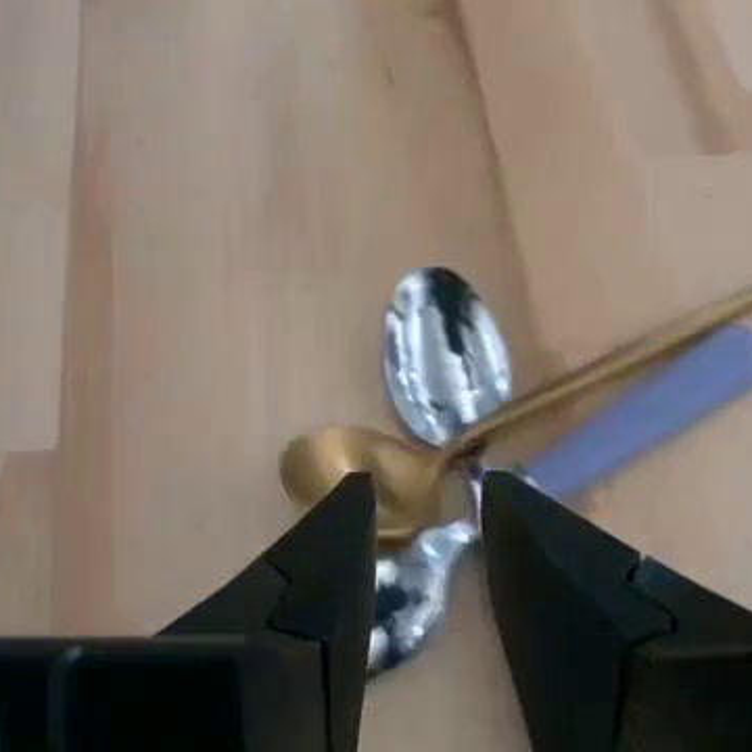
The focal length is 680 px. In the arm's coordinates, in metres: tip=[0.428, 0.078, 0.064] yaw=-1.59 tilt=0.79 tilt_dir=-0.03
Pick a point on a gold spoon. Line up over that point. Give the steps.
Gold spoon: pixel (548, 387)
Where the gripper would land: (412, 563)
Offset right in the image ≈ 0.040 m
Offset up in the image ≈ 0.050 m
Image right, in the arm's axes = (cos(yaw), sin(yaw)) = (cos(-1.59), sin(-1.59)) = (-0.019, -1.000)
Image up, in the arm's axes = (-sin(yaw), cos(yaw)) = (1.000, -0.019)
Move = offset right × image right + offset up × image up = 0.040 × (-0.019, -1.000) + 0.050 × (1.000, -0.019) = (0.049, -0.041) m
Goal = tip + move = (0.428, 0.078) + (0.049, -0.041) = (0.477, 0.037) m
Distance to move = √(0.049² + (-0.041)²) = 0.064 m
Lined up before the move (within 0.02 m)? 0.064 ≥ 0.02, so no
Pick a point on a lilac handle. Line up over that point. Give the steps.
Lilac handle: pixel (652, 425)
Where the gripper would land: (412, 563)
Offset right in the image ≈ 0.068 m
Offset up in the image ≈ 0.038 m
Image right, in the arm's axes = (cos(yaw), sin(yaw)) = (cos(-1.59), sin(-1.59)) = (-0.019, -1.000)
Image up, in the arm's axes = (-sin(yaw), cos(yaw)) = (1.000, -0.019)
Move = offset right × image right + offset up × image up = 0.068 × (-0.019, -1.000) + 0.038 × (1.000, -0.019) = (0.037, -0.069) m
Goal = tip + move = (0.428, 0.078) + (0.037, -0.069) = (0.465, 0.009) m
Distance to move = √(0.037² + (-0.069)²) = 0.078 m
Lined up before the move (within 0.02 m)? 0.078 ≥ 0.02, so no
